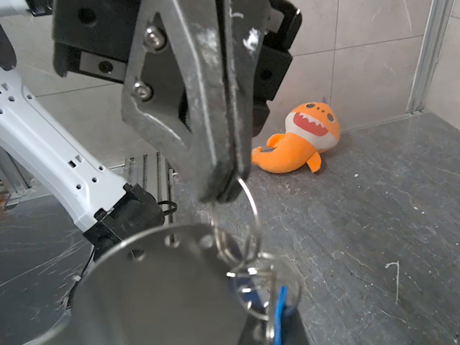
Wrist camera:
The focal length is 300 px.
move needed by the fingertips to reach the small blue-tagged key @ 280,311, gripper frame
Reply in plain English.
Move 0.2 centimetres to the right, 1.0 centimetres up and 0.5 centimetres back.
